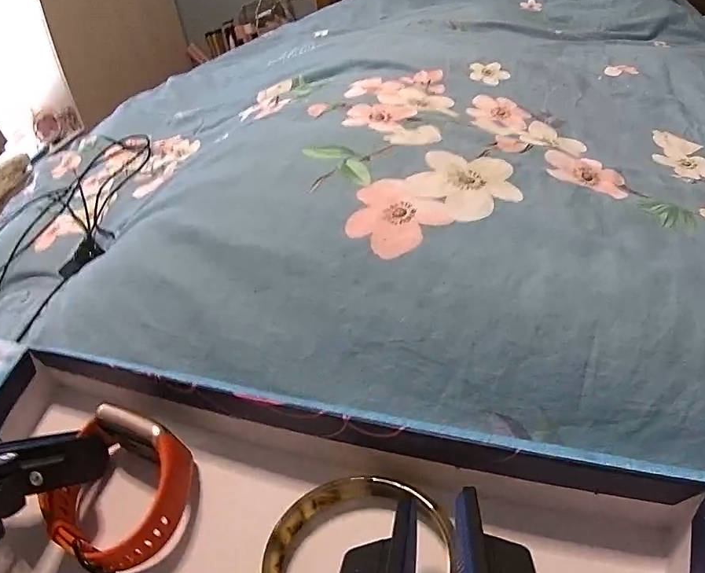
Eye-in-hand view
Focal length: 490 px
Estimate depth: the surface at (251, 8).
~2.163 m.
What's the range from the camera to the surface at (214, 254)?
~0.390 m.
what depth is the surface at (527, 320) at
~0.285 m.
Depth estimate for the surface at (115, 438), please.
~0.170 m.
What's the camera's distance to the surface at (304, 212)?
~0.384 m.
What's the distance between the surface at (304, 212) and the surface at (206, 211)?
~0.104 m.
